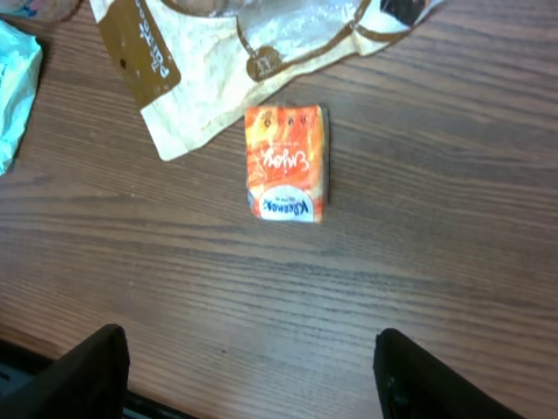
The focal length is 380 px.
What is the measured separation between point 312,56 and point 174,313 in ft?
0.789

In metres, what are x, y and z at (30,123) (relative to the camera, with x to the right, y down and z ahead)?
(-0.215, -0.074, 0.314)

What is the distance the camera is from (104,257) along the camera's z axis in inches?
13.17

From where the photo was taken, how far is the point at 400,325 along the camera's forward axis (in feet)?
0.935

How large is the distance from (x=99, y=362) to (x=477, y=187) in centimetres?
24.1

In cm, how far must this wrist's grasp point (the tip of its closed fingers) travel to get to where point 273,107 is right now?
17.7

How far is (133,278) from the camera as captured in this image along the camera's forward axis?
33.3 centimetres

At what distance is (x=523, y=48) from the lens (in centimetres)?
22.1

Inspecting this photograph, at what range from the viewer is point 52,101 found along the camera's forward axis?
30.3 cm

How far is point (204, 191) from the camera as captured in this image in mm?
292

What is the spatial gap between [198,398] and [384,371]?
0.316 m

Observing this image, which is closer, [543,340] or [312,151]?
[312,151]

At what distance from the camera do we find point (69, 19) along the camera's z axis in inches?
11.02

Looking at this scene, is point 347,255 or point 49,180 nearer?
point 347,255

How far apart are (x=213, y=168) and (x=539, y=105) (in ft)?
0.700

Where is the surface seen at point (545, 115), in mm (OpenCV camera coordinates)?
(157, -55, 228)

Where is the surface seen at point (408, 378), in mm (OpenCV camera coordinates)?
(25, 33, 75)

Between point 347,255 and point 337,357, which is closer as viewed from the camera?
point 347,255

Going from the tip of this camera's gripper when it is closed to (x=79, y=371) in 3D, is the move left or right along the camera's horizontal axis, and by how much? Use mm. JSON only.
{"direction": "left", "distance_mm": 33}

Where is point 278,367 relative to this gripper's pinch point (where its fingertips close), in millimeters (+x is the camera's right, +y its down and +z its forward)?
(4, 100, 227)

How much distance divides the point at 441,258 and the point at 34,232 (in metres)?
0.354

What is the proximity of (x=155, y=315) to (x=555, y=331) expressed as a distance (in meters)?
0.309

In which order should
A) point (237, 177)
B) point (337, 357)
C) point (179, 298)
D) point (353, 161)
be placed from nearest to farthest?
1. point (353, 161)
2. point (237, 177)
3. point (337, 357)
4. point (179, 298)

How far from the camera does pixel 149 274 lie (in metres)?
0.327

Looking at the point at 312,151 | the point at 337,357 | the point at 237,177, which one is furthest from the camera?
the point at 337,357

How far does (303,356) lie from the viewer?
0.312 metres

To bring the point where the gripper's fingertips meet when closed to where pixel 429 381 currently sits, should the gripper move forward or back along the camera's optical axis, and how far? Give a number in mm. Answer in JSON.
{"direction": "back", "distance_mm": 27}
